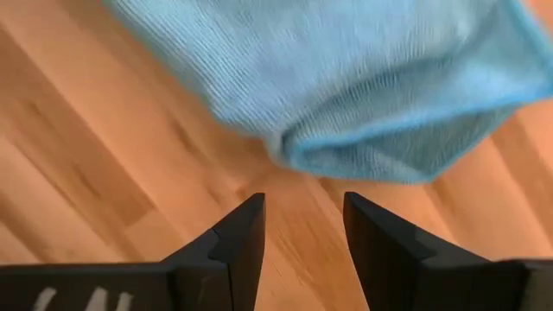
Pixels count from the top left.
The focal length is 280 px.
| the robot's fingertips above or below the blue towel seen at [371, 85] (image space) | Below |
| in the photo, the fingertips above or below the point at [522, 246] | Above |
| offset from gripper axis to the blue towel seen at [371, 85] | Right: 4 centimetres and up: 4 centimetres |
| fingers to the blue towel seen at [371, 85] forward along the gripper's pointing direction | 5 centimetres |
